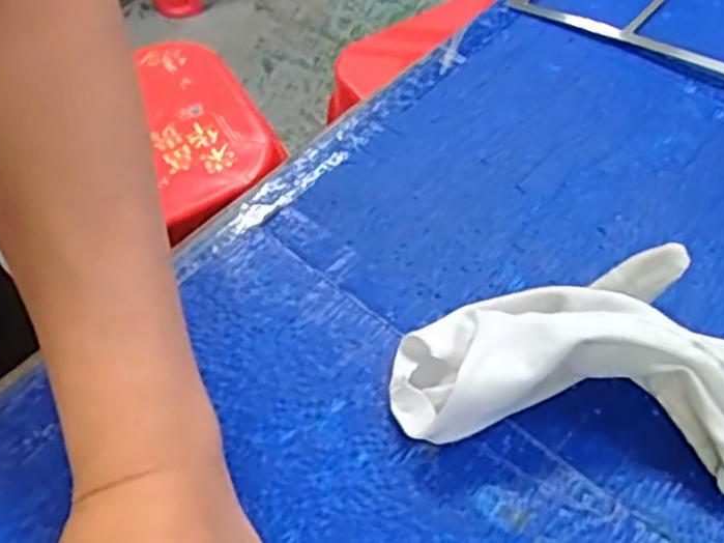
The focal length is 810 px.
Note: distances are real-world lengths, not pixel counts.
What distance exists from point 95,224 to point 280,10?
5.914 feet

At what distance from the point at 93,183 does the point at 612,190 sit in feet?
0.778

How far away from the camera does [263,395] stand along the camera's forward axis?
338 millimetres

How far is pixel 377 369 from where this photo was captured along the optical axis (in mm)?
336

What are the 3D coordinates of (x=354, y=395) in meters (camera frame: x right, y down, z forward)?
(-0.003, 0.051, 0.330)

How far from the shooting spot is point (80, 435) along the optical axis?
26.6cm

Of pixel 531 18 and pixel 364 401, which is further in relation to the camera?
pixel 531 18

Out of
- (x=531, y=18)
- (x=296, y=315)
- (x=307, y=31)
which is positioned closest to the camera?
(x=296, y=315)

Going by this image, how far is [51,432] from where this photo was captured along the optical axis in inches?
13.30

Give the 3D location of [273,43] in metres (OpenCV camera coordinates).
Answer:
(-0.207, -0.539, 1.912)

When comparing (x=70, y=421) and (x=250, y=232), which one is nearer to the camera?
(x=70, y=421)

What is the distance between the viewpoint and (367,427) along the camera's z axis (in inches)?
12.66

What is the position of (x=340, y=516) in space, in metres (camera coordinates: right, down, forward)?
(-0.008, 0.091, 0.301)

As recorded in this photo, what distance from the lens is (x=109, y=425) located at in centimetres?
26.5

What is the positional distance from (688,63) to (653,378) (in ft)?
0.689

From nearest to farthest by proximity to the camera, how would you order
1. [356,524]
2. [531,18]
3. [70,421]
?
[70,421], [356,524], [531,18]

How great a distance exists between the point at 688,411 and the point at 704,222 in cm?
11.7

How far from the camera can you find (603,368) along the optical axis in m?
0.290

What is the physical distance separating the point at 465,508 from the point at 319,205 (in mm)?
168

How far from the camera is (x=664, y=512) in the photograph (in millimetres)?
285

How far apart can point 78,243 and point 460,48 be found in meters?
0.272

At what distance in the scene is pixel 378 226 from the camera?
384 millimetres

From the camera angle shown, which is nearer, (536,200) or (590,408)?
(590,408)
